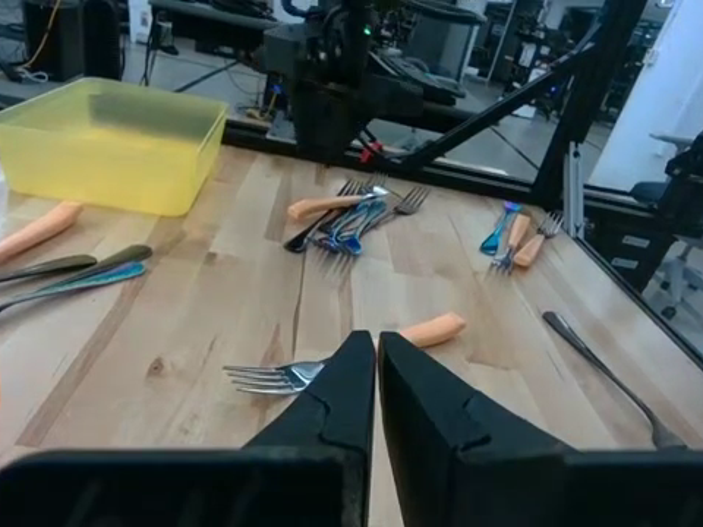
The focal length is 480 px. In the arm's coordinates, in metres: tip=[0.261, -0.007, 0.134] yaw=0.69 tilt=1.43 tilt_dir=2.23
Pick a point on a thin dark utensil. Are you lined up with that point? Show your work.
Thin dark utensil: at (667, 439)
Where the gripper would land if lowered vertically: below the image
Gap right in the image ≈ 0.257 m
Gap up in the image ≈ 0.147 m
Image right, in the arm's axes = (cos(yaw), sin(yaw)) = (cos(0.69), sin(0.69)) = (0.771, 0.637)
Image up, in the arm's axes = (-sin(yaw), cos(yaw)) = (-0.637, 0.771)
Move = gap right × image right + gap up × image up = 0.257 × (0.771, 0.637) + 0.147 × (-0.637, 0.771) = (0.105, 0.277) m
Target = tip + move = (0.261, -0.007) + (0.105, 0.277) = (0.366, 0.270) m
Length of the move = √(0.105² + 0.277²) = 0.296 m
Lined up (within 0.02 m)? 0.296 ≥ 0.02, so no
